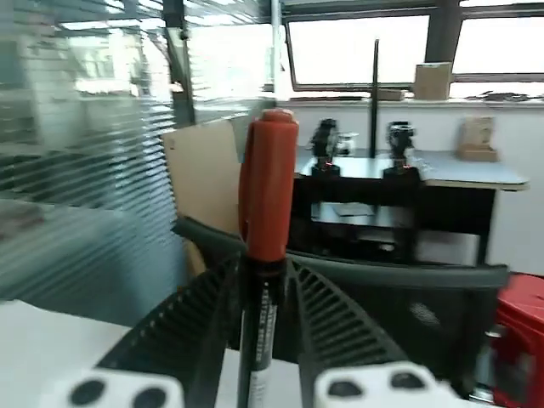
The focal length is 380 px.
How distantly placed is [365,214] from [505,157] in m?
0.857

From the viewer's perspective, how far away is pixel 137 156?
1.084m

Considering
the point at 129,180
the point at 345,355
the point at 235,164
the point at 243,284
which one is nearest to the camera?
the point at 345,355

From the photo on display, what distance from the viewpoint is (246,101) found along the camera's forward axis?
5.496 ft

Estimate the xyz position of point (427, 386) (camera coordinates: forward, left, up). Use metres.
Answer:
(0.072, -0.028, -0.034)

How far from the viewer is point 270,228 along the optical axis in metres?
0.118

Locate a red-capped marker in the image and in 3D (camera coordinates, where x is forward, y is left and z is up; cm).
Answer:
(268, 187), at (11.4, 0.4, 0.5)

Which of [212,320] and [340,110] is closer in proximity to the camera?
[212,320]

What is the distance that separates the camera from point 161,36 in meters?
1.134

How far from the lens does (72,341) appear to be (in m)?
0.614

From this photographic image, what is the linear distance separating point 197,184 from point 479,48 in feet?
4.783

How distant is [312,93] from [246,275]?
199.5 cm

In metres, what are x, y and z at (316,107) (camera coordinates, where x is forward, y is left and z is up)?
(1.936, -0.184, 0.489)

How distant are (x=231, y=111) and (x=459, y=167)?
0.966m

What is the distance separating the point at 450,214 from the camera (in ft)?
5.246

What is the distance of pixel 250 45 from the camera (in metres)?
1.666

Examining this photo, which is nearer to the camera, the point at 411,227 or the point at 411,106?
the point at 411,227

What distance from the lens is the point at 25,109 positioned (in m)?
0.783
